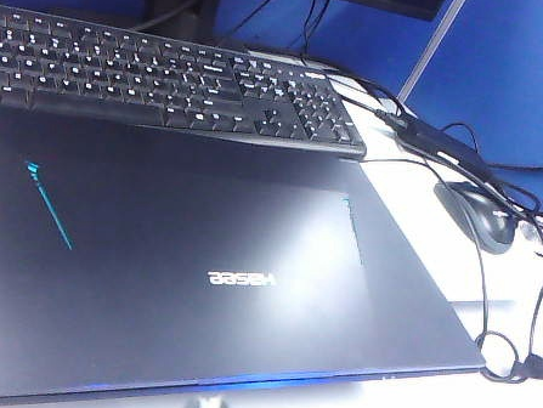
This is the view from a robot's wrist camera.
- pixel (309, 111) z-depth: 24.2 in.
- pixel (13, 403) depth (from camera): 10.3 in.
- pixel (392, 16) depth from viewpoint: 34.1 in.
- pixel (182, 324) distance from viewpoint: 12.6 in.
- pixel (35, 367) distance from viewpoint: 10.5 in.
- line length pixel (35, 367) to pixel (13, 403): 0.7 in.
- point-to-point distance pixel (392, 16)–pixel (323, 128): 14.3 in.
- pixel (267, 47)-pixel (323, 128) closer to camera: Pixel (323, 128).
